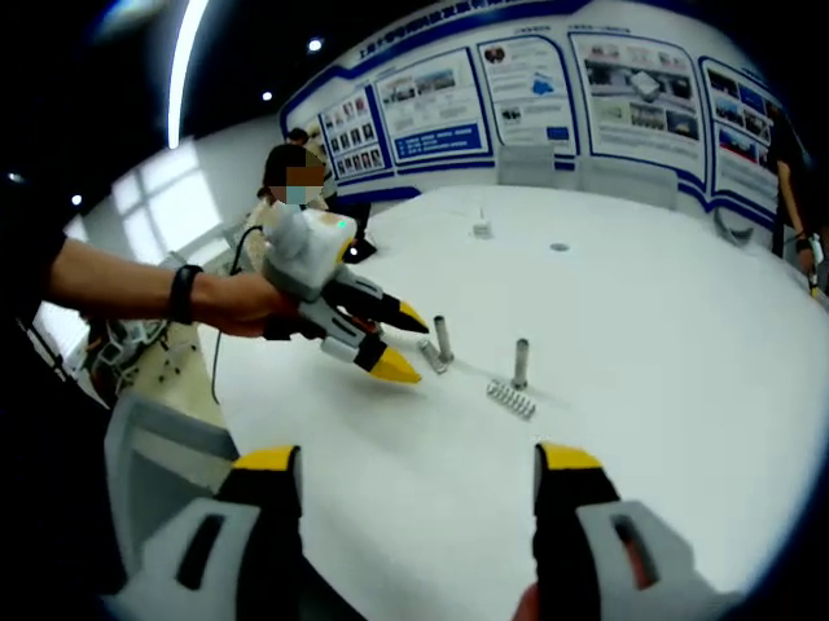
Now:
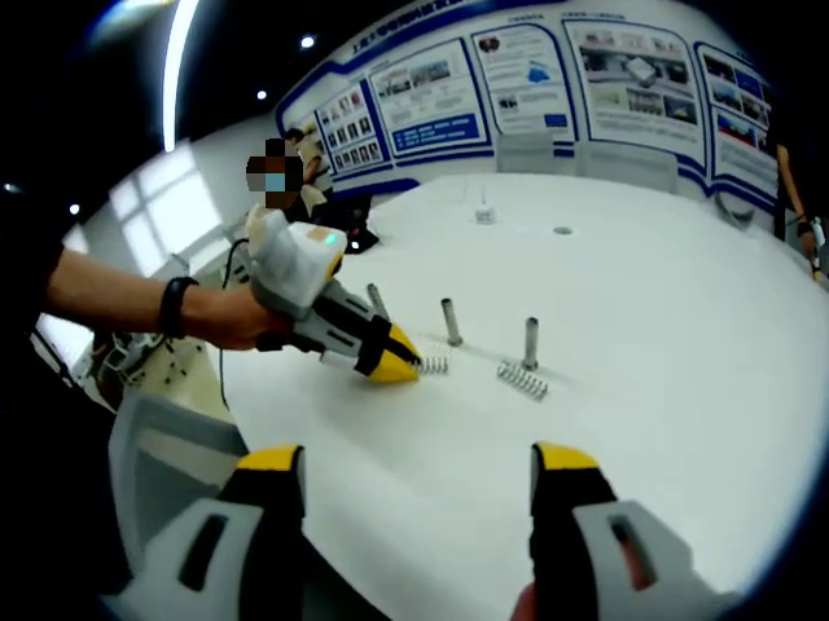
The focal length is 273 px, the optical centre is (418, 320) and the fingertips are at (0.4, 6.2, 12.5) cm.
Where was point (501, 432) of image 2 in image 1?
[493, 446]
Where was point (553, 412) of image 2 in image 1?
[541, 430]
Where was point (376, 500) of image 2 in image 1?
[371, 506]
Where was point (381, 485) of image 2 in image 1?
[377, 491]
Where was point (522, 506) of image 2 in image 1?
[523, 508]
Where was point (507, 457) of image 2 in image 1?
[498, 469]
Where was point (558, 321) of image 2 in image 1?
[550, 340]
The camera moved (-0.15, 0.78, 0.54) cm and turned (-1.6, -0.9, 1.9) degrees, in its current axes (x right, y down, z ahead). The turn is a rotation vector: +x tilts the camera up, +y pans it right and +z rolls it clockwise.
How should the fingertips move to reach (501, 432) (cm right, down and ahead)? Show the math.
Match in image 1: (493, 446)
Lens distortion: small
Corrected for the turn = (493, 446) rotated by (1.6, 0.9, -1.9) degrees = (501, 435)
Disparity in y = 435 - 432 = 3 px, too small to triangulate
Depth: about 20.6 cm
Right of the camera: about 6.9 cm
Down from the camera: about 9.4 cm
From the fingertips = (right, down, depth) - fingertips = (6.9, 9.4, 20.6) - (0.4, 6.2, 12.5) = (6.5, 3.2, 8.1) cm
Would the fingertips close on that exact spot? no
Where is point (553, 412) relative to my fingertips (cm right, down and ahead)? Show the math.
Match in image 1: (541, 430)
Lens distortion: too large to triangulate
Depth: about 20.5 cm
Right of the camera: about 11.6 cm
Down from the camera: about 7.9 cm
From the fingertips = (right, down, depth) - fingertips = (11.6, 7.9, 20.5) - (0.4, 6.2, 12.5) = (11.2, 1.7, 8.0) cm
Would the fingertips close on that exact spot? no
